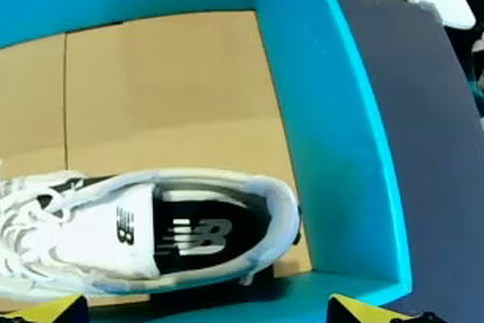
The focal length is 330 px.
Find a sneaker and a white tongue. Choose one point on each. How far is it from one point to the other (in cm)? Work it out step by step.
Sneaker: pixel (148, 232), depth ~ 17.6 cm
White tongue: pixel (107, 237), depth ~ 18.1 cm
Offset across the image ~ 2.5 cm
Depth offset = 18.1 - 17.6 = 0.5 cm
Total distance = sqrt(offset across the image**2 + depth offset**2) = sqrt(2.5**2 + 0.5**2) = 2.5 cm
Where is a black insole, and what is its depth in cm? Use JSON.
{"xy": [197, 233], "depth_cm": 24.4}
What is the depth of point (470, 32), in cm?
105.8
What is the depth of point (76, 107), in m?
0.301
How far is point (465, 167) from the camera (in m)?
0.333
